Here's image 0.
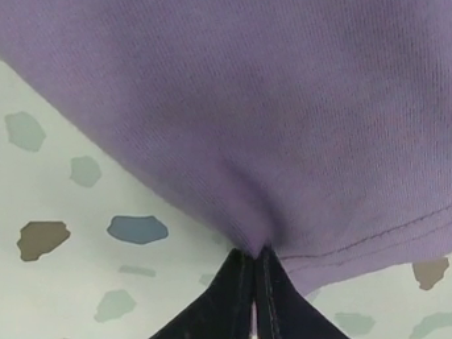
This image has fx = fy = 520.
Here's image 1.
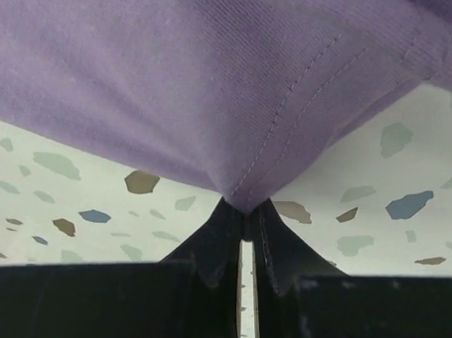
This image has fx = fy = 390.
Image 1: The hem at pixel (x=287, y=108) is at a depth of 4.1 inches.
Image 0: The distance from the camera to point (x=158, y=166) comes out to 4.9 inches.
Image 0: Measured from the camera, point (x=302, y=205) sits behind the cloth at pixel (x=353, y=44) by 1.1 inches.
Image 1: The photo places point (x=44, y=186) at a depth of 6.9 inches.
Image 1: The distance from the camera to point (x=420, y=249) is 6.5 inches.
